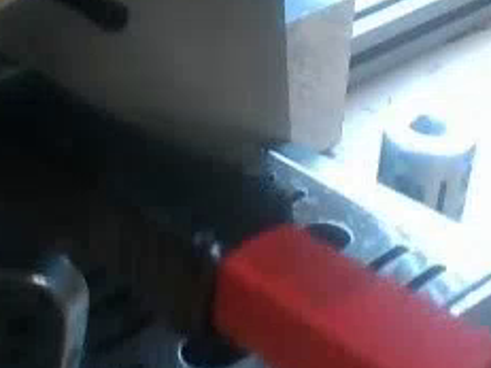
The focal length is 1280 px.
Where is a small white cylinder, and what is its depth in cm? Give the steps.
Pixel: (428, 158)
Edge pixels: (382, 136), (470, 180)
Span in pixels = √((470 - 382)² + (180 - 136)²) = 98 px
Physical span ≈ 4.1 cm
Distance = focal length · physical span / span in pixels = 1280 · 4.1 / 98 = 53.6 cm
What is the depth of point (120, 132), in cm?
24.7
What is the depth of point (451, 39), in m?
0.705
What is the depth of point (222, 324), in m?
0.224
